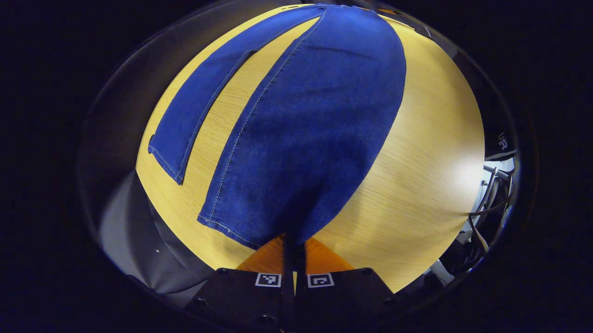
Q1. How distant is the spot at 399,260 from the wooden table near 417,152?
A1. ~14.1 cm

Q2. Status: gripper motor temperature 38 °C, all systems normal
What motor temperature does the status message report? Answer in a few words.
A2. 38 °C

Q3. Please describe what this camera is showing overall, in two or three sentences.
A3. A fisheye view looks down on a light wooden table with a pair of blue denim trousers spread across it. Two orange gripper fingertips with square black-and-white markers reach in from the bottom, by the edge of the fabric. The surroundings are dark, with some cables visible at the right.

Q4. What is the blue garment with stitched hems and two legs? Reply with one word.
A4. Trousers

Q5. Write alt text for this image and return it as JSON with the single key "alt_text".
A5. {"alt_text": "Fisheye view of blue denim trousers lying on a light wooden table, with orange gripper fingertips at the bottom edge."}

